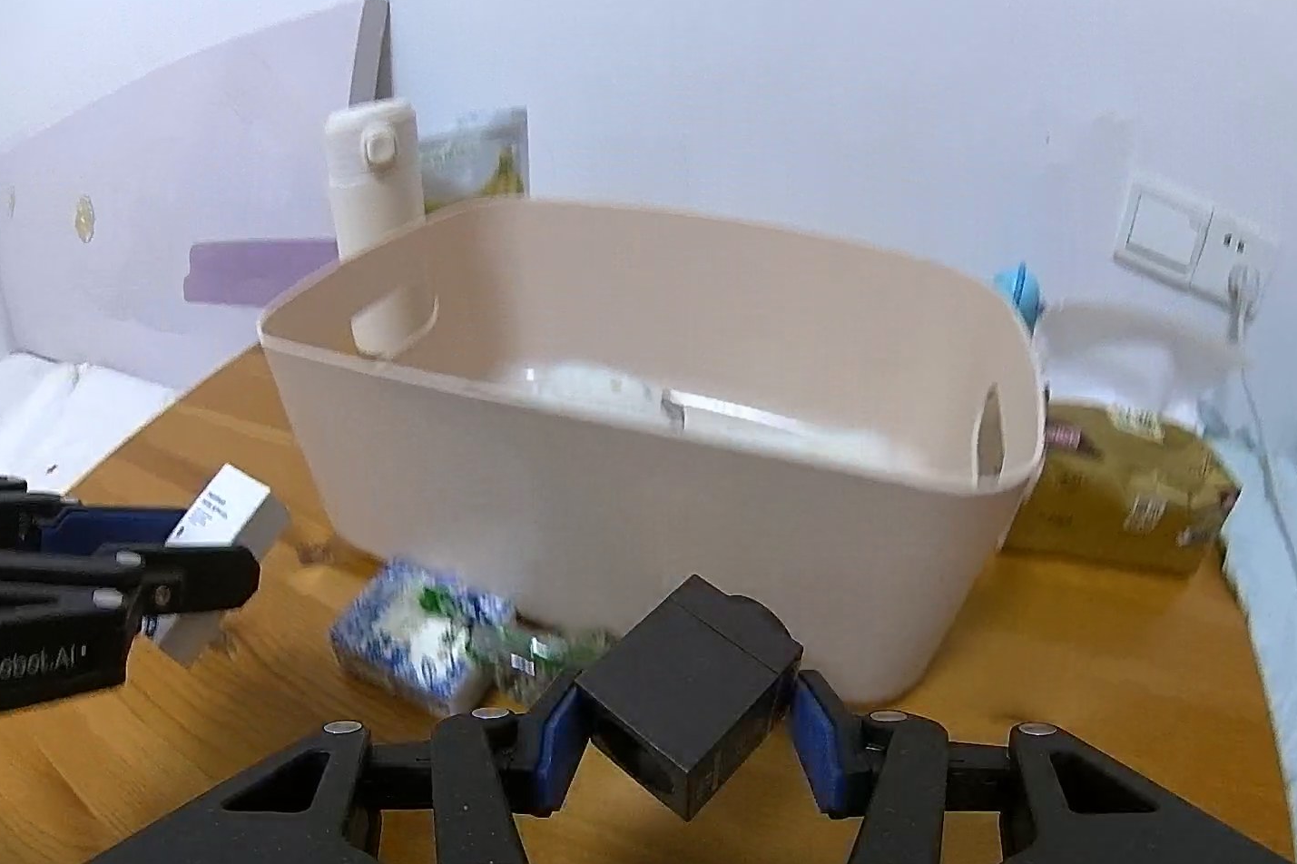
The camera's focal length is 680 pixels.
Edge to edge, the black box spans 1.7 inches.
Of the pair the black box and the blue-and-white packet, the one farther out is the blue-and-white packet.
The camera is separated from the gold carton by 10.9 inches.
